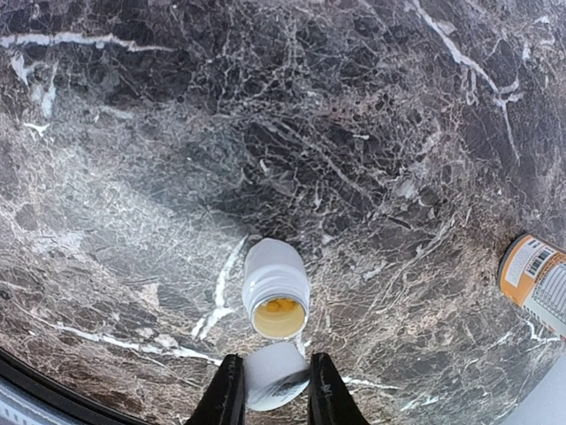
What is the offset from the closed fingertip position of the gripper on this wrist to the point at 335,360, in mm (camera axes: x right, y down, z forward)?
(41, 47, 91)

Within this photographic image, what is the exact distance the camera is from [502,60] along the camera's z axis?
13.6 cm

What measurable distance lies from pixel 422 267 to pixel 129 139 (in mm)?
178

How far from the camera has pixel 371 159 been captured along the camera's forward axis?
0.146m

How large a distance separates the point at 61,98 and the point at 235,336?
161 millimetres

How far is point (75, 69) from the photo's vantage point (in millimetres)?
113

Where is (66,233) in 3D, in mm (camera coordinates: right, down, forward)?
(-112, 11, 137)

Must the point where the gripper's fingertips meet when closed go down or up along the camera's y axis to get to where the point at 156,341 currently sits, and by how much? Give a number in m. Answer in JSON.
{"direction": "down", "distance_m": 0.026}

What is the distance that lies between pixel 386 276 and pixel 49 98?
0.209 meters

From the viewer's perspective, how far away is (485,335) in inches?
8.08

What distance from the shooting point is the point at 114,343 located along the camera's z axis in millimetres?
161

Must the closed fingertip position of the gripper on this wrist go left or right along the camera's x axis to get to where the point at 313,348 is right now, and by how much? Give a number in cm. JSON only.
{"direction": "right", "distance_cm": 2.4}

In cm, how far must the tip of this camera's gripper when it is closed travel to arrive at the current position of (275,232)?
7.1

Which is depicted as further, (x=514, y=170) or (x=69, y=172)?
(x=514, y=170)

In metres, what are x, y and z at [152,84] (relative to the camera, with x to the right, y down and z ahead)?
(-0.056, -0.058, 0.122)

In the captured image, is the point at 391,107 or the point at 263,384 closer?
the point at 263,384

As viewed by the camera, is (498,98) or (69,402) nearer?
(498,98)

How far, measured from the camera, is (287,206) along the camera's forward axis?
0.485 feet

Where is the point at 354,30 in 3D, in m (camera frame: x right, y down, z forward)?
(0.038, -0.088, 0.125)

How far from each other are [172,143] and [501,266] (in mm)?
231

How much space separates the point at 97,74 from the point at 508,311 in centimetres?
33.7

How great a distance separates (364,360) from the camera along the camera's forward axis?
0.620 ft

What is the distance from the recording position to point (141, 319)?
0.158 metres

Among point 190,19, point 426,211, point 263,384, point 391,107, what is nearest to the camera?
point 263,384

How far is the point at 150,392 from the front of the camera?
177 millimetres

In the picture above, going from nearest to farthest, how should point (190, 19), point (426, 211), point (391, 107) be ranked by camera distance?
point (190, 19)
point (391, 107)
point (426, 211)

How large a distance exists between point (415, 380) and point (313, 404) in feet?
0.620
